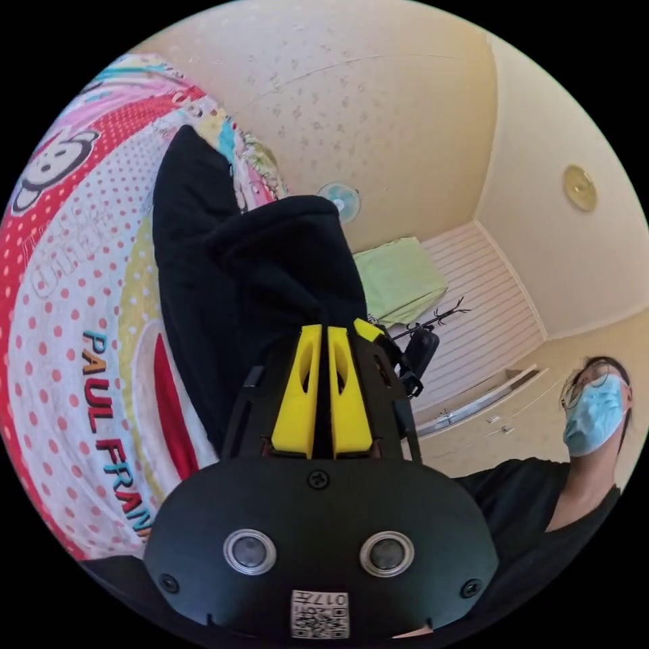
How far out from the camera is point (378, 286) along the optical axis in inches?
76.80

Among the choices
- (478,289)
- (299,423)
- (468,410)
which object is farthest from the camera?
(478,289)

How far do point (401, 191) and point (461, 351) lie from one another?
183.3 centimetres

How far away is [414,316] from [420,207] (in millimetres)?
1195

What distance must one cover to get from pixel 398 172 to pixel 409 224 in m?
0.711

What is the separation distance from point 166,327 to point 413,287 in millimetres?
2084

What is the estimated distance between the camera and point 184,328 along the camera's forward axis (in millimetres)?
143

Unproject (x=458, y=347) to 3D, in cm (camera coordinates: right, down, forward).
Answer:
(153.2, 19.1, 191.6)

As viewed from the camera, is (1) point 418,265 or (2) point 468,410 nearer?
(2) point 468,410

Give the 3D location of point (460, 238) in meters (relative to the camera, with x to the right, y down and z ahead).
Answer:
(1.774, -1.222, 1.996)

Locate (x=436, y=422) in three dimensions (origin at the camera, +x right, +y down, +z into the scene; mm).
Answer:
(992, 832, 1456)

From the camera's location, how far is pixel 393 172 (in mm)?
1198

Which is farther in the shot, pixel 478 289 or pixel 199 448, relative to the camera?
pixel 478 289

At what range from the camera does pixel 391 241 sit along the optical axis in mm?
2003

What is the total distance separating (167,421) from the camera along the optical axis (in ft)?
0.357

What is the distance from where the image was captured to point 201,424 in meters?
0.139

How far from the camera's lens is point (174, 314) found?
139 mm

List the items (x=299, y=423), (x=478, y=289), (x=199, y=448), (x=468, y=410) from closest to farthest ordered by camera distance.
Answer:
(x=299, y=423), (x=199, y=448), (x=468, y=410), (x=478, y=289)

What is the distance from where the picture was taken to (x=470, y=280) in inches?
75.70

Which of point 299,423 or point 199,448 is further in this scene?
point 199,448

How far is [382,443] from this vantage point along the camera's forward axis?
0.060m

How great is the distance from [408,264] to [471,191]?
1.263 metres

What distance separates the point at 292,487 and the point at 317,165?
1574mm
